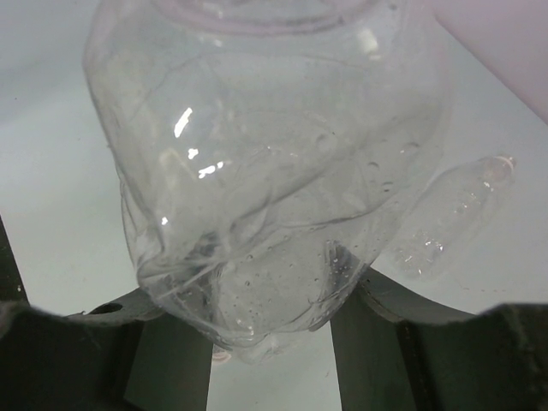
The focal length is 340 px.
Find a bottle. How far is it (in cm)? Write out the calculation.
Pixel: (463, 199)
Edges: (425, 190), (474, 234)
Size in the image = √((474 − 425)² + (234 − 190)²) = 66 px
Physical size ≈ 7.8 cm
Depth = focal length × physical size / size in the image = 340 × 7.8 / 66 = 40.2 cm
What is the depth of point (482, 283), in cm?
37.8
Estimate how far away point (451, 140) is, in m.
0.466
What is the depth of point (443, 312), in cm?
6.9
